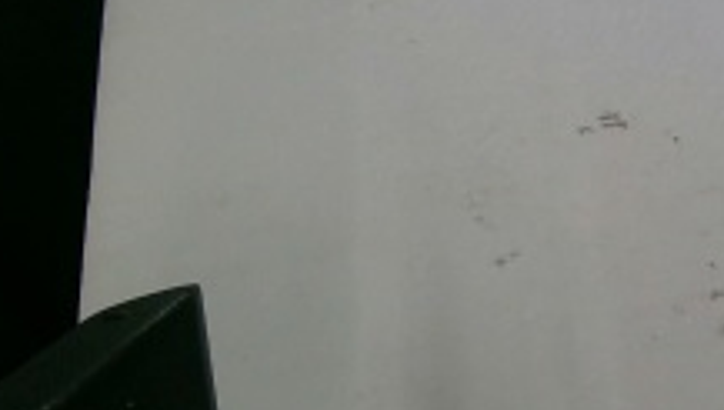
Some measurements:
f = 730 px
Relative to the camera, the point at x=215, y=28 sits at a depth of 10.2 in.
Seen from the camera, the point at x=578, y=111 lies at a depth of 9.0 in.
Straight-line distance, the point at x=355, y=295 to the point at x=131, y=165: 3.2 in.
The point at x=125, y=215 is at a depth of 9.2 in.
